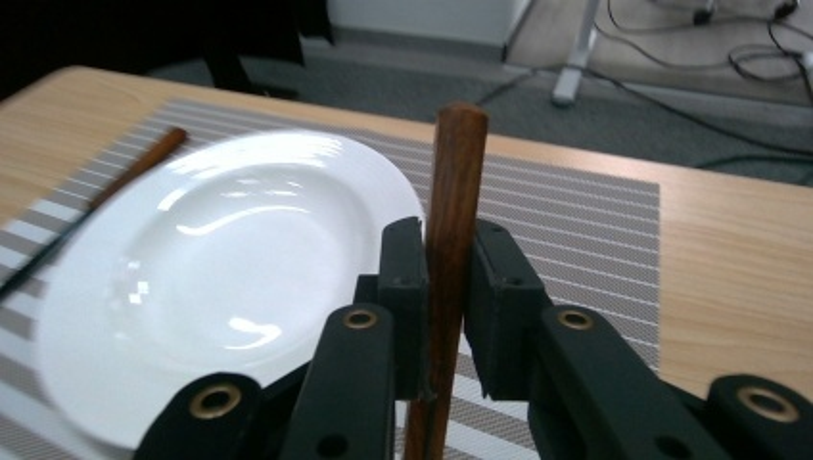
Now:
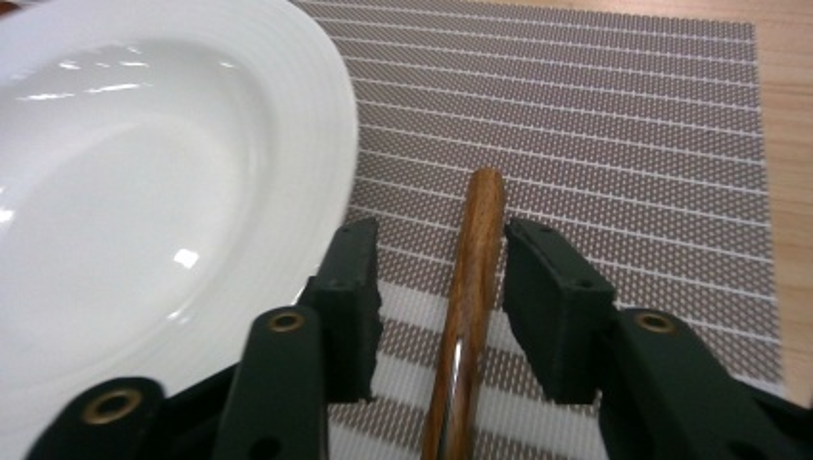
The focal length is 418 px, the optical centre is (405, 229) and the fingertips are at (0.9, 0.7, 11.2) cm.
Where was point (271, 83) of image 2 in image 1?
[372, 203]
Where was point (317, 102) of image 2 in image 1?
[400, 215]
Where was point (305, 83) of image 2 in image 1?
[393, 203]
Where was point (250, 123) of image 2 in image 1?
[355, 225]
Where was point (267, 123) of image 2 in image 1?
[369, 226]
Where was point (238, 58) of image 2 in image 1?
[350, 185]
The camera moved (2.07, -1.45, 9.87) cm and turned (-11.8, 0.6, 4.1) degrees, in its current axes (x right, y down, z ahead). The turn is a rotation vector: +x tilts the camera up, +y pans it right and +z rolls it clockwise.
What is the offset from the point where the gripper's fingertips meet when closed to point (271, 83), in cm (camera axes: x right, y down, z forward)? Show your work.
Match in image 1: (372, 203)
Lens distortion: small
Corrected for the turn = (372, 203) rotated by (11.8, -0.6, -4.1) degrees = (361, 117)
Shift in x = 361 - 271 = 90 px
Pixels from centre = 361 - 405 = -44 px
Depth = (focal length · move right - pixels from centre · move ahead) / shift = (418 · 2.07 - (-44) · 9.87) / 90 = (865.26 - (-434.28)) / 90 = 1299.54 / 90 = 14.4 cm
Right of the camera = (x - centre x) · depth / focal length = (271 - 405) · 14.4 / 418 = -4.6 cm
Down from the camera = (y - centre y) · depth / focal length = (83 - 229) · 14.4 / 418 = -5.0 cm
From the fingertips = (right, down, depth) - fingertips = (-4.6, -5.0, 14.4) - (0.9, 0.7, 11.2) = (-5.5, -5.7, 3.2) cm
Between the fingers? no
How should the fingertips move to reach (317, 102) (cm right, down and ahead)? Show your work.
Match in image 1: (400, 215)
Lens distortion: small
Corrected for the turn = (400, 215) rotated by (11.8, -0.6, -4.1) degrees = (391, 128)
Shift in x = 391 - 317 = 74 px
Pixels from centre = 391 - 405 = -14 px
Depth = (focal length · move right - pixels from centre · move ahead) / shift = (418 · 2.07 - (-14) · 9.87) / 74 = (865.26 - (-138.18)) / 74 = 1003.44 / 74 = 13.6 cm
Right of the camera = (x - centre x) · depth / focal length = (317 - 405) · 13.6 / 418 = -2.9 cm
Down from the camera = (y - centre y) · depth / focal length = (102 - 229) · 13.6 / 418 = -4.1 cm
From the fingertips = (right, down, depth) - fingertips = (-2.9, -4.1, 13.6) - (0.9, 0.7, 11.2) = (-3.8, -4.8, 2.4) cm
Between the fingers? no
